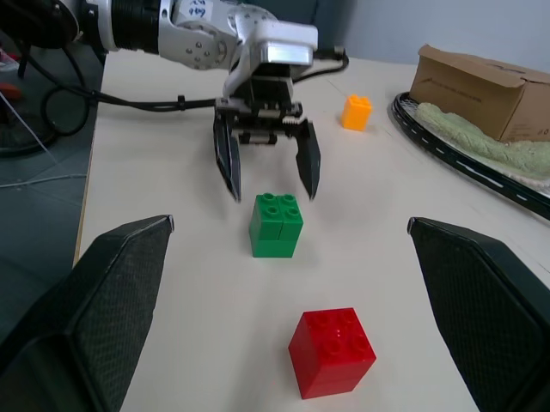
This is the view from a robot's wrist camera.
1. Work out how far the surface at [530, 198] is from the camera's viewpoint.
about 38.2 cm
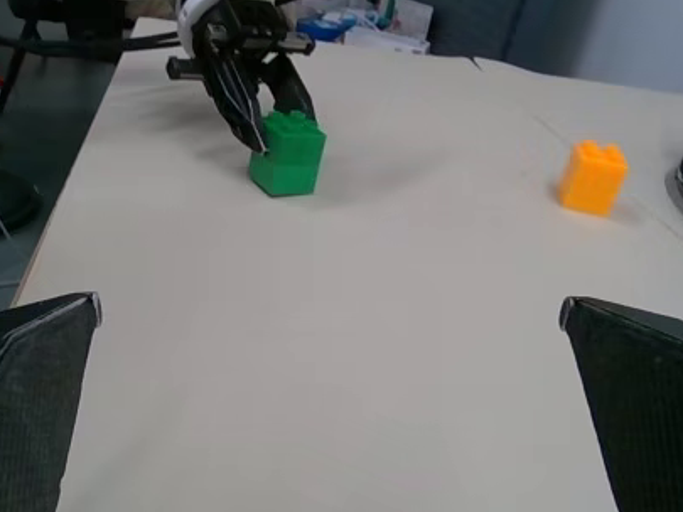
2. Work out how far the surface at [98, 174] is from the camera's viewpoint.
about 37.2 cm
